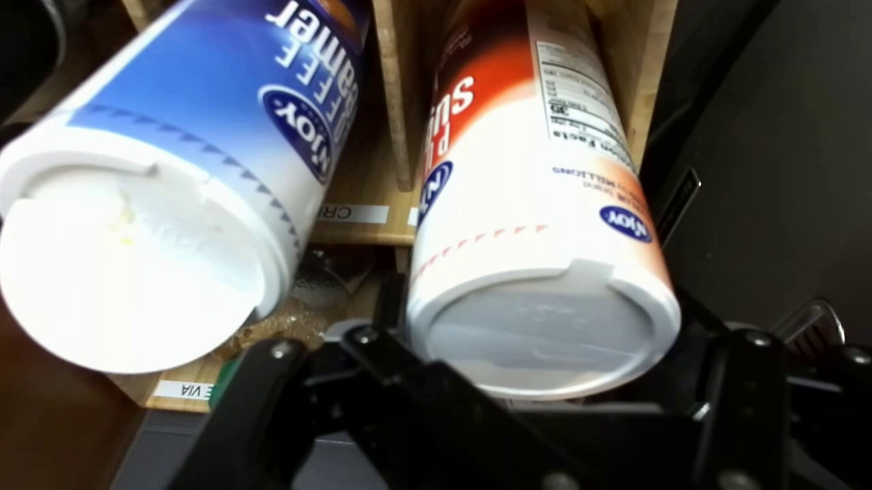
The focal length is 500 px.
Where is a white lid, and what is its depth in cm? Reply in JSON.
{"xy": [541, 326], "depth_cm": 13.1}
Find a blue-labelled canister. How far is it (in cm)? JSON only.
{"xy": [197, 184], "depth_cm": 11.7}
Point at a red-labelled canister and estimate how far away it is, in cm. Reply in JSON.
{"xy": [541, 197], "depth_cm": 12.6}
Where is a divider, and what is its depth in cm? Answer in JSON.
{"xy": [397, 103], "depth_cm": 21.2}
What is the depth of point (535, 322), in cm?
13.0
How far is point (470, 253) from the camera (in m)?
0.122
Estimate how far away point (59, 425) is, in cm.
29.8
